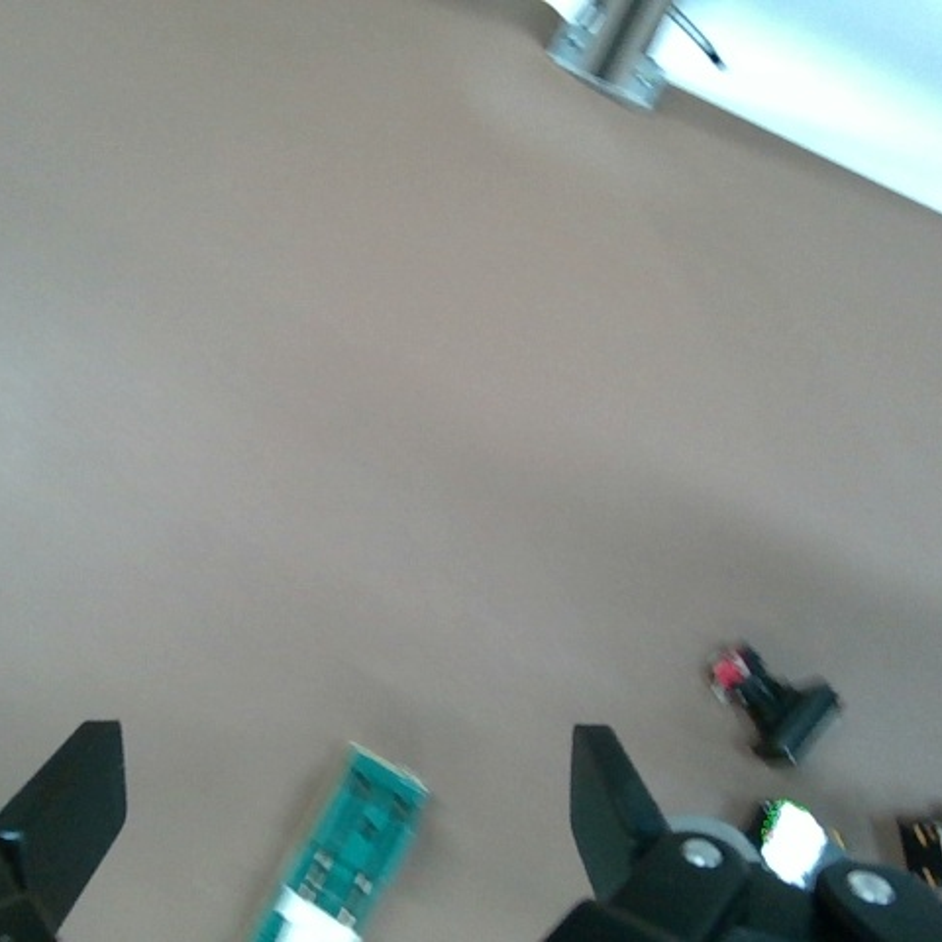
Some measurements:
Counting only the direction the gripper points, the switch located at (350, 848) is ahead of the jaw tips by 187mm.
